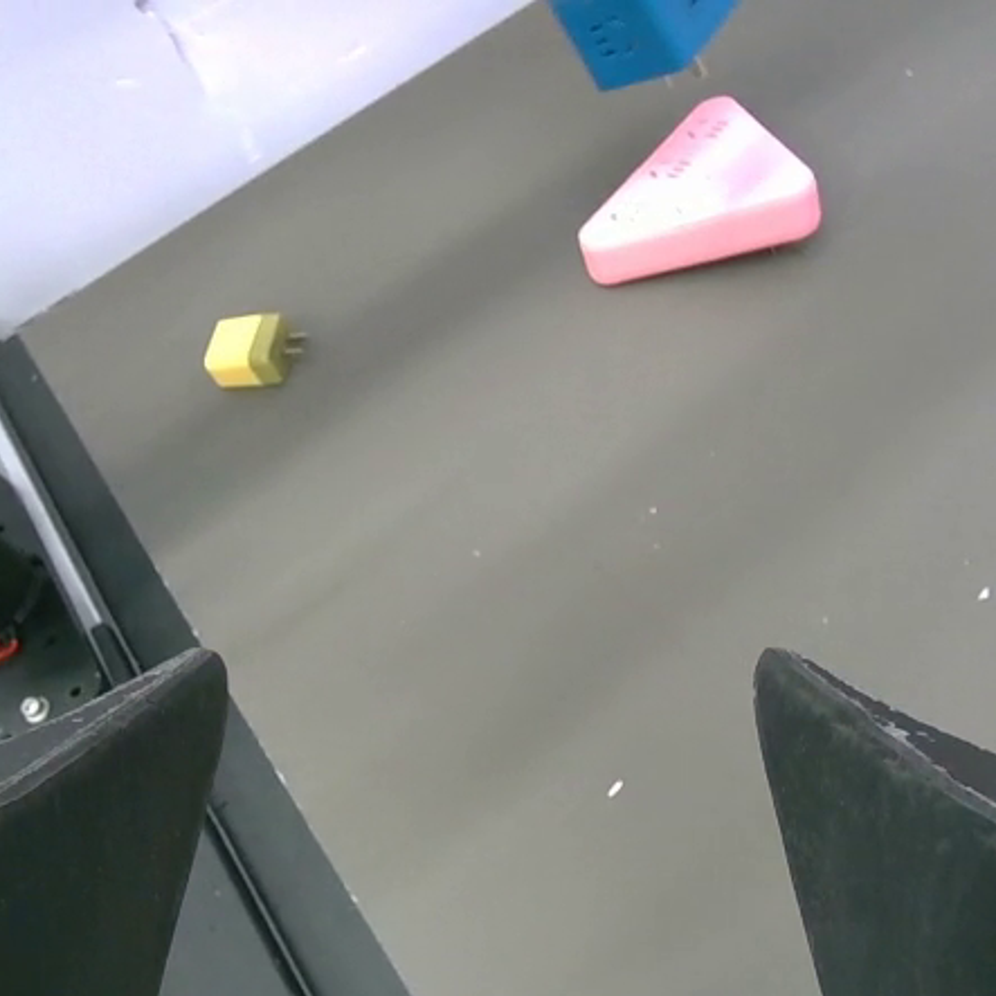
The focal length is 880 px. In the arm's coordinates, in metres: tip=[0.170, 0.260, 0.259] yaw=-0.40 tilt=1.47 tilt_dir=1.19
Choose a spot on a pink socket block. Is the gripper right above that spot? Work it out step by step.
Pink socket block: at (720, 192)
Where the gripper would land: (622, 937)
Error right in the picture: about 0.088 m
Error up in the picture: about 0.380 m
Picture right, in the arm's axes = (cos(yaw), sin(yaw)) = (cos(-0.40), sin(-0.40)) = (0.921, -0.389)
Picture up, in the arm's axes = (-sin(yaw), cos(yaw)) = (0.389, 0.921)
Move = error right * picture right + error up * picture up = 0.088 * (0.921, -0.389) + 0.380 * (0.389, 0.921) = (0.229, 0.316) m
Target = tip + move = (0.170, 0.260) + (0.229, 0.316) = (0.399, 0.576) m
Length of the move = sqrt(0.229^2 + 0.316^2) = 0.390 m
Lined up (within 0.02 m)? 0.390 >= 0.02, so no
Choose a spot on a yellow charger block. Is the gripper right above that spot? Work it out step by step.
Yellow charger block: at (250, 354)
Where the gripper would land: (622, 937)
Error right in the picture: about -0.199 m
Error up in the picture: about 0.330 m
Picture right, in the arm's axes = (cos(yaw), sin(yaw)) = (cos(-0.40), sin(-0.40)) = (0.921, -0.389)
Picture up, in the arm's axes = (-sin(yaw), cos(yaw)) = (0.389, 0.921)
Move = error right * picture right + error up * picture up = -0.199 * (0.921, -0.389) + 0.330 * (0.389, 0.921) = (-0.055, 0.381) m
Target = tip + move = (0.170, 0.260) + (-0.055, 0.381) = (0.115, 0.641) m
Length of the move = sqrt((-0.055)^2 + 0.381^2) = 0.385 m
Lined up (within 0.02 m)? 0.385 >= 0.02, so no
